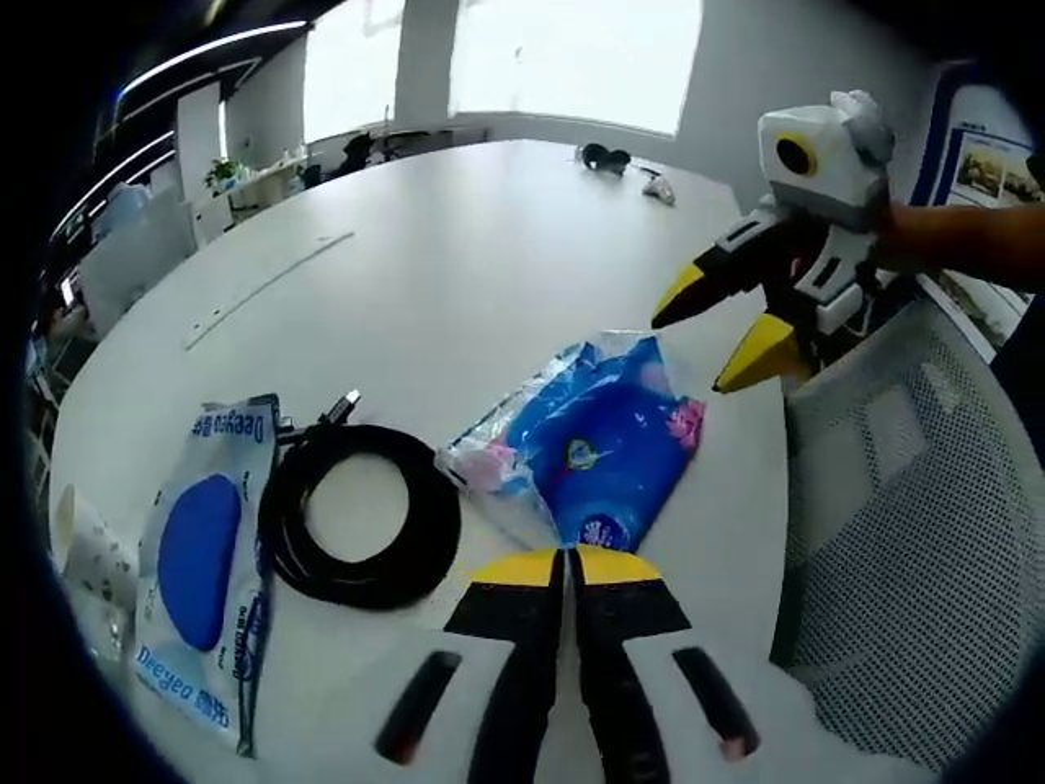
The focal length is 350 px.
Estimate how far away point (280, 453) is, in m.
0.157
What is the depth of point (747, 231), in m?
0.178
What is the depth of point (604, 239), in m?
0.426
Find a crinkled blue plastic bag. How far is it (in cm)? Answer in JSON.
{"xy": [590, 445], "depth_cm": 16.5}
